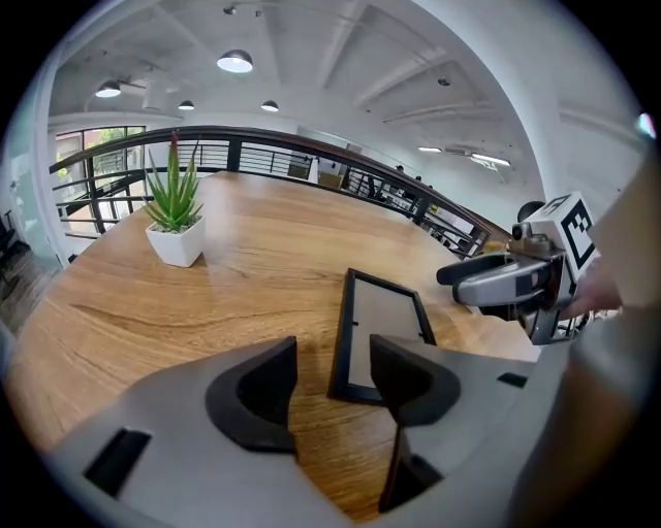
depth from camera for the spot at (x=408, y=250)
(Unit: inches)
15.4 inches

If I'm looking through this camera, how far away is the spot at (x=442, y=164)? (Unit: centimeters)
427.0 centimeters

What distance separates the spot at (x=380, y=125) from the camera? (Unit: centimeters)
415.9 centimeters

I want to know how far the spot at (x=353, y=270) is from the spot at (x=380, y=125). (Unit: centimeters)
634.4 centimeters

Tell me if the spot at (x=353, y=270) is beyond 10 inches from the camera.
no

